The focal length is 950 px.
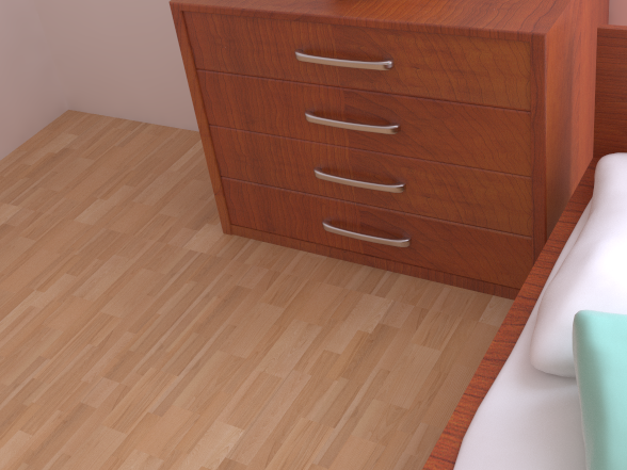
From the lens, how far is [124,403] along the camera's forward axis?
1.93 metres

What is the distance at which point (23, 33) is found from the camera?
281 cm

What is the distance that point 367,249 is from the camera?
7.06 ft

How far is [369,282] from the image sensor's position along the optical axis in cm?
213

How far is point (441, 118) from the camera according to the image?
1840 mm

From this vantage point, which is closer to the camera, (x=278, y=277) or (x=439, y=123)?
(x=439, y=123)

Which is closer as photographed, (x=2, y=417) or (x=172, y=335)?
(x=2, y=417)

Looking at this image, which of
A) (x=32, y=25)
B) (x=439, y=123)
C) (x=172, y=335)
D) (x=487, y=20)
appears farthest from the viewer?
(x=32, y=25)

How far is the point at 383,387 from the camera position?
1.87 meters

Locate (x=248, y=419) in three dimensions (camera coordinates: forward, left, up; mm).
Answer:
(1847, 126, -358)

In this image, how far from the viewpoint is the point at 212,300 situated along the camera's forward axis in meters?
2.15

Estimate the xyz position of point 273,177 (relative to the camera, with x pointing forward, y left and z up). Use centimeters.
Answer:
(216, 9, 13)

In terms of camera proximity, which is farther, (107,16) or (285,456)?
(107,16)

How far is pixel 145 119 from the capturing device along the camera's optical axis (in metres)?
2.89

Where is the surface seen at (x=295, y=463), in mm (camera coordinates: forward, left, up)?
(1747, 33, -417)

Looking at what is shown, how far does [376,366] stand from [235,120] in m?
0.63

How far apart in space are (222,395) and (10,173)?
1.22 metres

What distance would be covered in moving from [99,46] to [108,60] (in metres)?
0.05

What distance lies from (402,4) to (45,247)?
45.6 inches

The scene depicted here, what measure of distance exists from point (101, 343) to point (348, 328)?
547 mm

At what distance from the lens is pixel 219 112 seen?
213cm

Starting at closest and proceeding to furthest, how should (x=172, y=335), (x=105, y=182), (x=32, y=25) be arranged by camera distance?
(x=172, y=335) → (x=105, y=182) → (x=32, y=25)

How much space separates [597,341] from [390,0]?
85 cm
